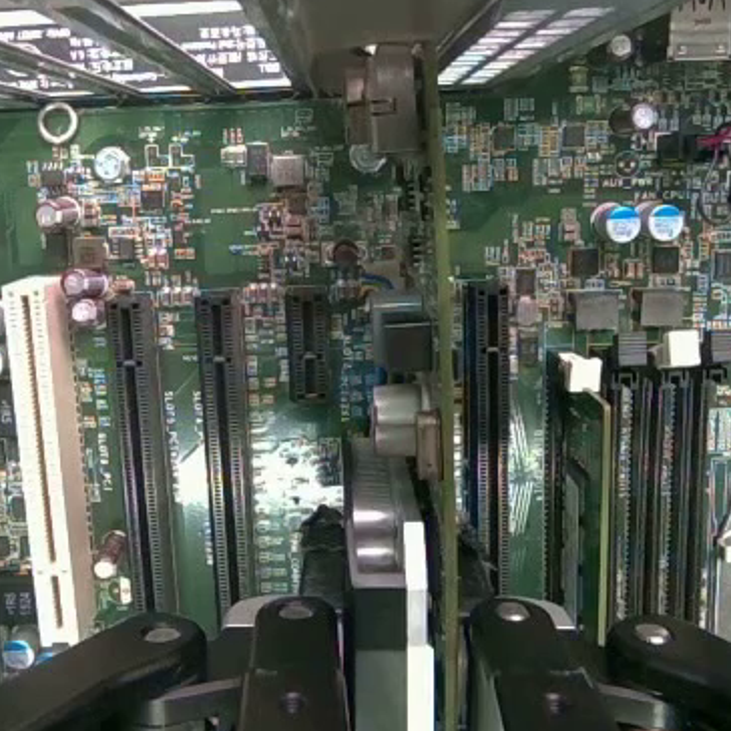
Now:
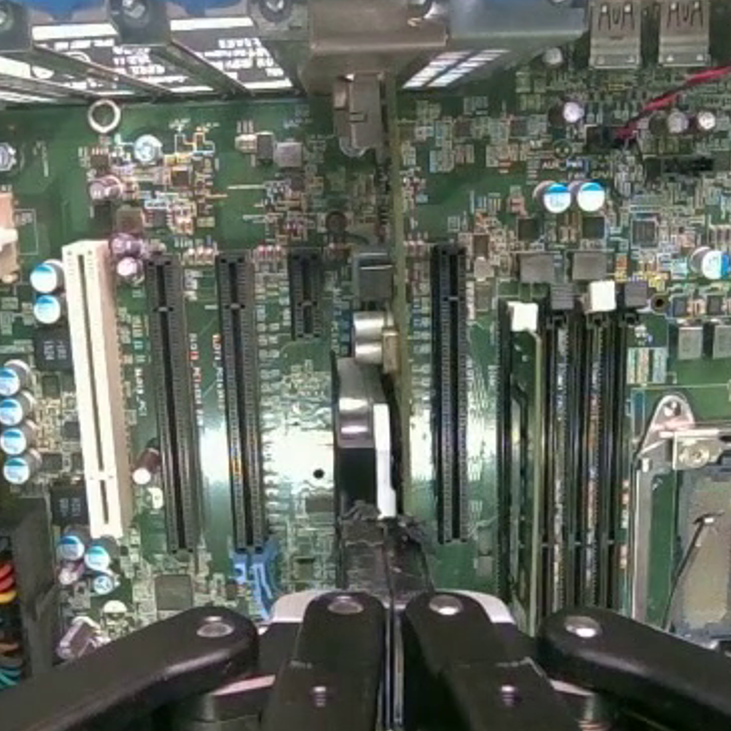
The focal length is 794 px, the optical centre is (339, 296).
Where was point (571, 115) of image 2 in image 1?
[643, 120]
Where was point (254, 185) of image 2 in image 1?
[243, 208]
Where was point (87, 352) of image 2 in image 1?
[34, 416]
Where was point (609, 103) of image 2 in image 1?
[686, 106]
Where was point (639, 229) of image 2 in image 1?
[723, 263]
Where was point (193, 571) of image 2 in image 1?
hidden
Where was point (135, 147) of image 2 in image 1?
[96, 161]
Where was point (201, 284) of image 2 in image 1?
[179, 330]
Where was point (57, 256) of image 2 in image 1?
out of view
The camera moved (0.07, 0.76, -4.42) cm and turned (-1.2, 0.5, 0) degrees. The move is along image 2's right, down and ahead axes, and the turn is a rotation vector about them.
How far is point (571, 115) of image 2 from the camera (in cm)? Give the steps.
In image 1: (643, 120)
Lens distortion: small
Corrected for the turn = (643, 120) rotated by (1.2, -0.5, 0) degrees = (637, 103)
Shift in x = 637 − 571 = 66 px
Pixels from centre = 637 − 339 = 298 px
Depth = (focal length × move right − pixels from centre × move ahead) / shift = (794 × 0.07 − 298 × (-4.42)) / 66 = (55.58 − (-1317.16)) / 66 = 1372.74 / 66 = 20.8 cm
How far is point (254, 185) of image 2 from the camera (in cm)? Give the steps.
In image 1: (243, 208)
Lens distortion: small
Corrected for the turn = (243, 208) rotated by (1.2, -0.5, 0) degrees = (236, 191)
Shift in x = 236 − 254 = -18 px
Pixels from centre = 236 − 339 = -103 px
Depth = (focal length × move right − pixels from centre × move ahead) / shift = (794 × 0.07 − (-103) × (-4.42)) / (-18) = (55.58 − 455.26) / (-18) = -399.68 / (-18) = 22.2 cm
